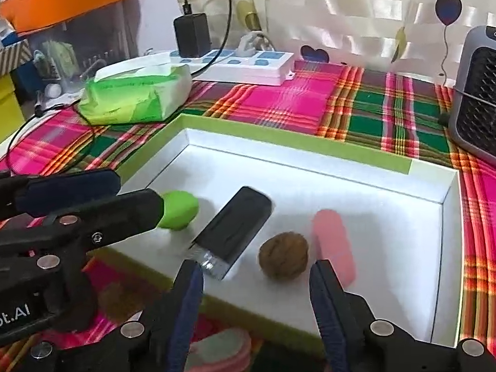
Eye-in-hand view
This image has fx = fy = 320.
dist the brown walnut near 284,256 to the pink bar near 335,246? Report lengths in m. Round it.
Approximately 0.03 m

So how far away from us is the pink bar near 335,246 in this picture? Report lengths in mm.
Approximately 176 mm

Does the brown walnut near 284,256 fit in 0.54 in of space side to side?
No

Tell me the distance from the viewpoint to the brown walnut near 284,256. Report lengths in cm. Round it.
Approximately 18 cm

